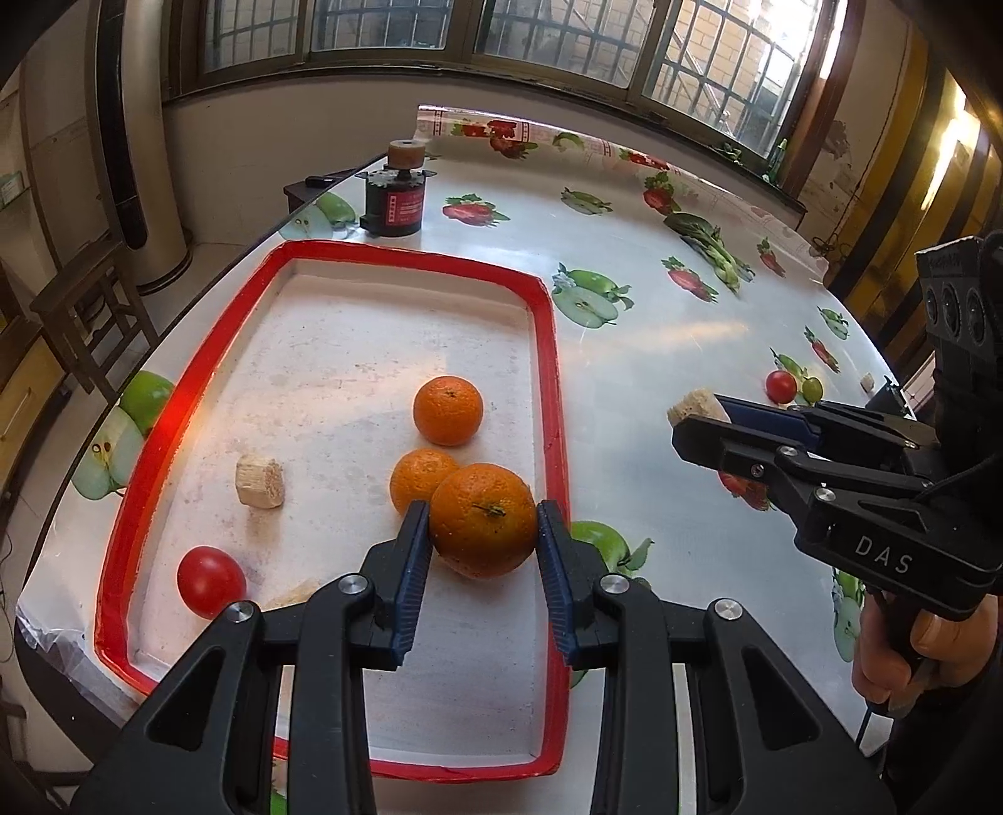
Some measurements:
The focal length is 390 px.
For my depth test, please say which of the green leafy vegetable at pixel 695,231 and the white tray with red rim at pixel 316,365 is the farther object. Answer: The green leafy vegetable.
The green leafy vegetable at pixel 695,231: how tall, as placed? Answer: 3.1 centimetres.
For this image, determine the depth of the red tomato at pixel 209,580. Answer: 11.5 centimetres.
